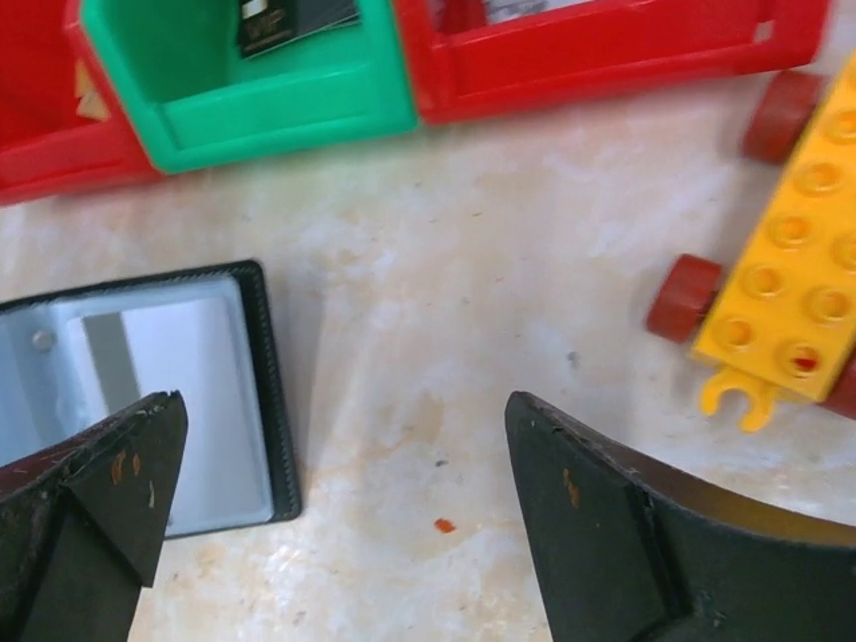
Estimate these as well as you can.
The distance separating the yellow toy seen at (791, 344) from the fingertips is 12.0 cm.
